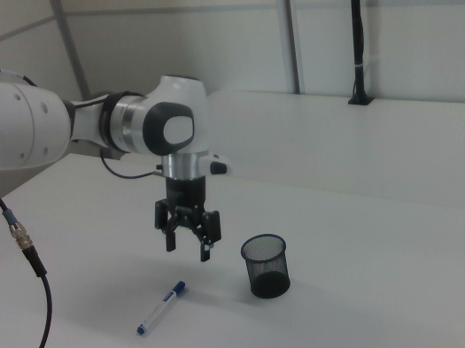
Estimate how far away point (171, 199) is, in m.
1.007
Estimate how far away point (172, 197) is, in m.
1.004
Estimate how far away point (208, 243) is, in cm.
102.8
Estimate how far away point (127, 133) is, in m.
0.878
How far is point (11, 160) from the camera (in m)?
0.663
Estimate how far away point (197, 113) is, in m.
0.953
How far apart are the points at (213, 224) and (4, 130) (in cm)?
44.1
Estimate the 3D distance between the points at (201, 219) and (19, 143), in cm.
42.7
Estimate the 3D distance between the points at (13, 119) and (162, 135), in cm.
26.4
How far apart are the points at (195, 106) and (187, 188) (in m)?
0.150
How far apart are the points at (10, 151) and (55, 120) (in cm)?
7.1
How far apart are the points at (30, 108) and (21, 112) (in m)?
0.015
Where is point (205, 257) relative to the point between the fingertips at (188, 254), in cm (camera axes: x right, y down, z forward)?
4.0, 0.2, -3.4
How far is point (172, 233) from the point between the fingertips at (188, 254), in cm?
5.5
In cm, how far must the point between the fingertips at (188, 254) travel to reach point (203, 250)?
5.6
